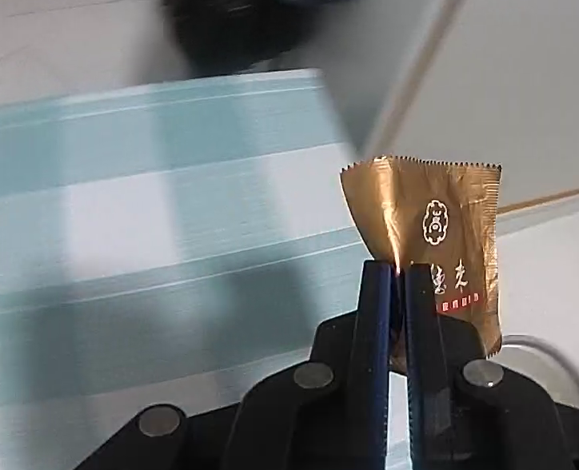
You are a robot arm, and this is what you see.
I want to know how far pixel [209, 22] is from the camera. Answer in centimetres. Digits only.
47.4

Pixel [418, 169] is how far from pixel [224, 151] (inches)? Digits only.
9.6

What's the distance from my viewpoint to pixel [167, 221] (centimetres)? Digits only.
32.1

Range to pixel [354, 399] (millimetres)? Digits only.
81

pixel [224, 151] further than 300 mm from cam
Yes

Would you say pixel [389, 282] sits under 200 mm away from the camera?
Yes

